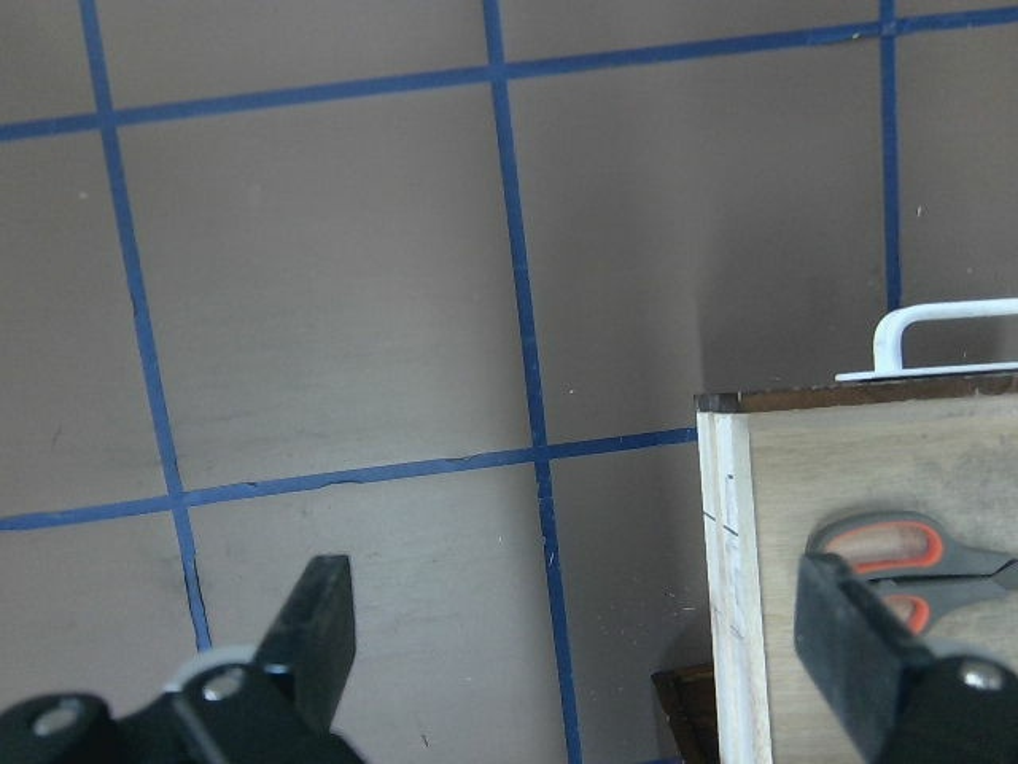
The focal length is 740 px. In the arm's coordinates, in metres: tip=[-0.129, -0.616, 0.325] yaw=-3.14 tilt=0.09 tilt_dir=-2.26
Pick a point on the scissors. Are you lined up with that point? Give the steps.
Scissors: pixel (924, 573)
Spot straight below the gripper: (524, 371)
Gap right in the picture: about 0.205 m
Gap up in the picture: about -0.096 m
Picture right, in the arm's axes = (cos(yaw), sin(yaw)) = (cos(-3.14), sin(-3.14)) = (-1.000, -0.002)
Picture up, in the arm's axes = (-sin(yaw), cos(yaw)) = (0.002, -1.000)
Move = gap right * picture right + gap up * picture up = 0.205 * (-1.000, -0.002) + (-0.096) * (0.002, -1.000) = (-0.205, 0.096) m
New position = tip + move = (-0.129, -0.616) + (-0.205, 0.096) = (-0.334, -0.520) m
Length of the move = sqrt((-0.205)^2 + 0.096^2) = 0.226 m
Lined up (within 0.02 m)? 0.226 >= 0.02, so no
